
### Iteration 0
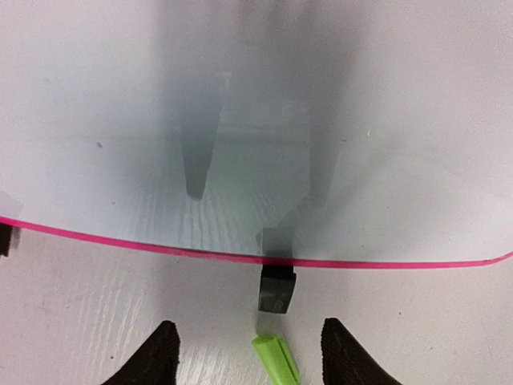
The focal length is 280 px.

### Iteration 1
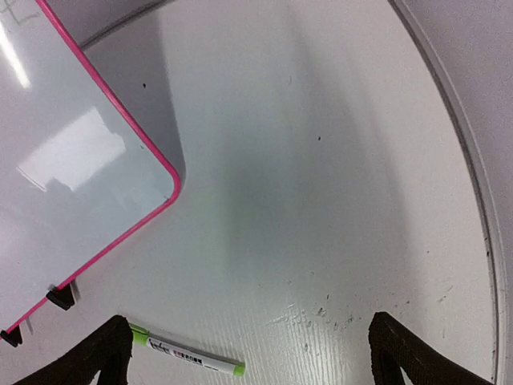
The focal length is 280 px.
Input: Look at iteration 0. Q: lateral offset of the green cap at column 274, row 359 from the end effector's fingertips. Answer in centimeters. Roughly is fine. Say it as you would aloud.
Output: right one centimetre
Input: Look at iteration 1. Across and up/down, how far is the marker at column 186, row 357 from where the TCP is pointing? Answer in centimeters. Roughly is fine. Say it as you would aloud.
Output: left six centimetres; down sixteen centimetres
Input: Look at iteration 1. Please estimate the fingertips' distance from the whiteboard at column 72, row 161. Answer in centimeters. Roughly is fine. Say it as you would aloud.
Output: twenty centimetres
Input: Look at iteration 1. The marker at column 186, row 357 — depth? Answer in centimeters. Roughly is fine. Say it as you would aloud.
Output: twenty-three centimetres
